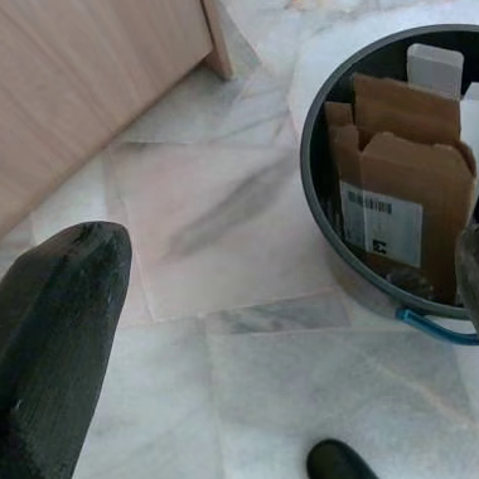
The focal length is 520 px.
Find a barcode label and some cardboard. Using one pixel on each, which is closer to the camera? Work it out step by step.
Barcode label: at (381, 223), depth: about 56.4 cm
Cardboard: at (406, 167), depth: about 48.5 cm
Depths: 48.5 < 56.4
Closer to the camera: cardboard
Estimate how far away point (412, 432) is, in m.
0.64
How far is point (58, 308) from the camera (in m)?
0.07
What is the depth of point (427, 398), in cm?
65.3
